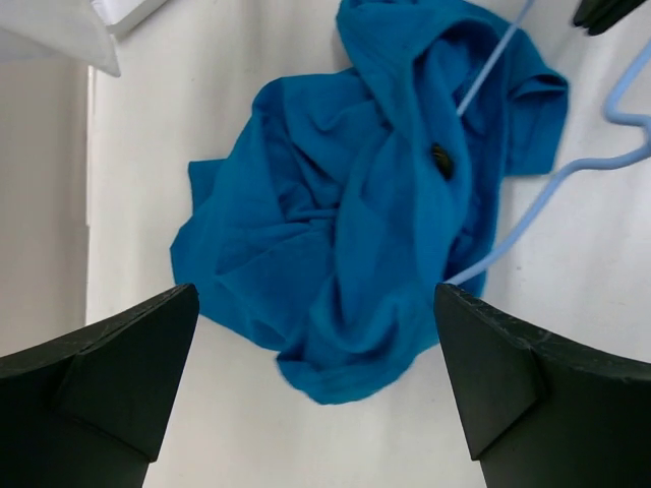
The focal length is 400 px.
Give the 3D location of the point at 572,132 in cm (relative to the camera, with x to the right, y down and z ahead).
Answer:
(17.8, -8.5, 28.7)

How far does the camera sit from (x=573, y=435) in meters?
0.066

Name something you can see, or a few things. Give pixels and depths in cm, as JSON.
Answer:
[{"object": "shirt", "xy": [346, 203], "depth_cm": 30.3}]

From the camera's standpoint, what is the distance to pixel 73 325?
52.6cm

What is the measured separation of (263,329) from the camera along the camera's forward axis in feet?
1.193

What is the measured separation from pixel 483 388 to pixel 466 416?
0.018 m

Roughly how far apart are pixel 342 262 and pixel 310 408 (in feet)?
0.574

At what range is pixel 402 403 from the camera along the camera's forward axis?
35.9cm

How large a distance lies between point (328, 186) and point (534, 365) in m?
0.254

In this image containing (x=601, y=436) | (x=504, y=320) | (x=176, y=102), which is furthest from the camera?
(x=176, y=102)

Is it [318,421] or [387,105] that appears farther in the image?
[318,421]

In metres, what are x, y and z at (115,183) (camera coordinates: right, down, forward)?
(-0.252, -0.078, 0.467)

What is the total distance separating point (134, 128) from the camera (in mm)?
445

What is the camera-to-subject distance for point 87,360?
0.084 m

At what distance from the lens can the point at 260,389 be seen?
0.417m

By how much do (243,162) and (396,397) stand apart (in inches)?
9.74

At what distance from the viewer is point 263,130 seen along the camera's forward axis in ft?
1.094

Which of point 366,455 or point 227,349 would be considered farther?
point 227,349
